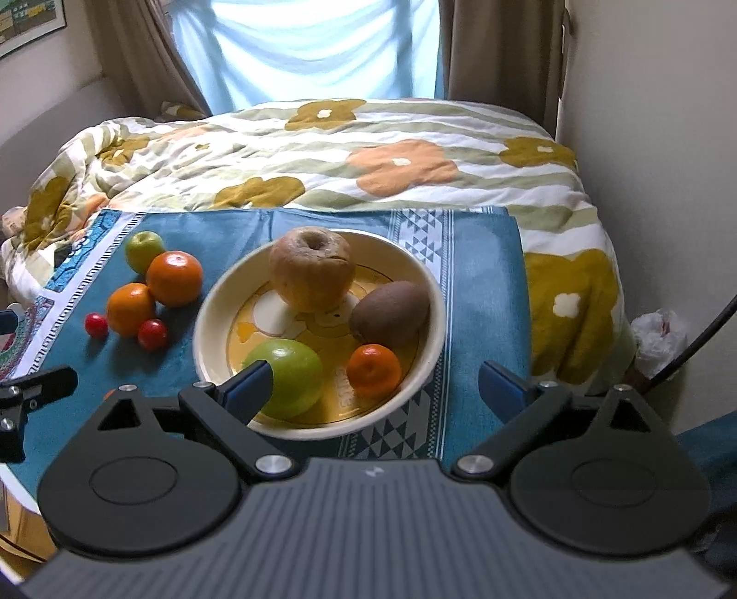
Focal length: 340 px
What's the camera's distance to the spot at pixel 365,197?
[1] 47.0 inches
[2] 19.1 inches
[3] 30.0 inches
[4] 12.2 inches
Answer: 3
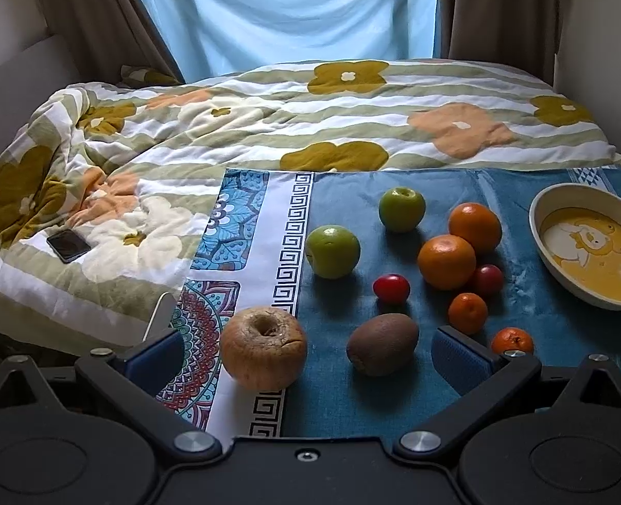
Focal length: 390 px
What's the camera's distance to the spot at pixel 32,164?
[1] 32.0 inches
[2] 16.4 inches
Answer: 1
